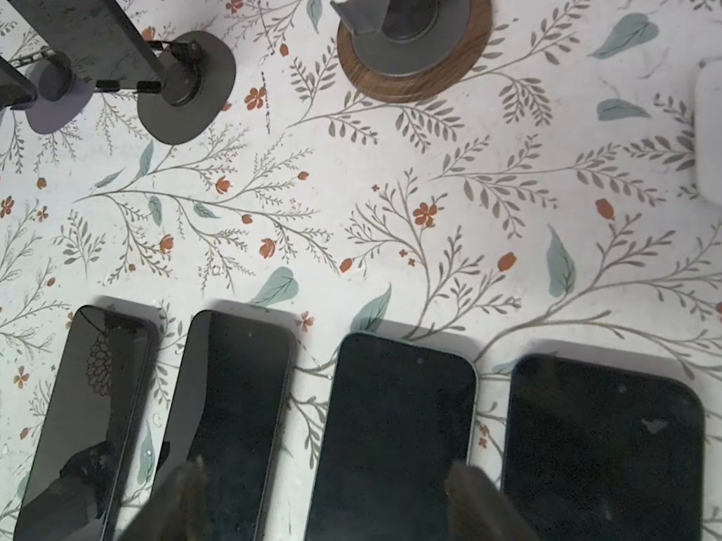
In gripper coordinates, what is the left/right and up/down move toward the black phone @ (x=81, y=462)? 14.9 centimeters to the left, 16.5 centimeters down
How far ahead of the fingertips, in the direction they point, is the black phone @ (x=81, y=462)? About 13.6 centimeters
